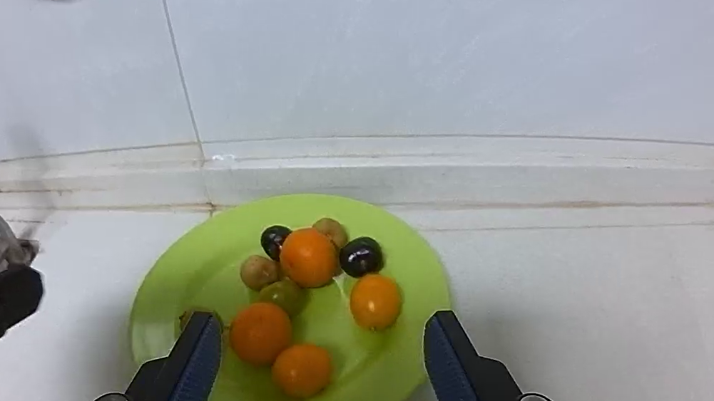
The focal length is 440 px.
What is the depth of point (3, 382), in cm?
25.3
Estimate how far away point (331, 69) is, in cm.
32.6
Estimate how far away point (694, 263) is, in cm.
27.4
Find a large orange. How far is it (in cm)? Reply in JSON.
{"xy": [309, 263], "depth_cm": 29.0}
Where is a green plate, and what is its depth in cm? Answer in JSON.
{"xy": [377, 375], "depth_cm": 23.8}
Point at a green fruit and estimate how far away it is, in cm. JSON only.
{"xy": [286, 295], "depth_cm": 28.4}
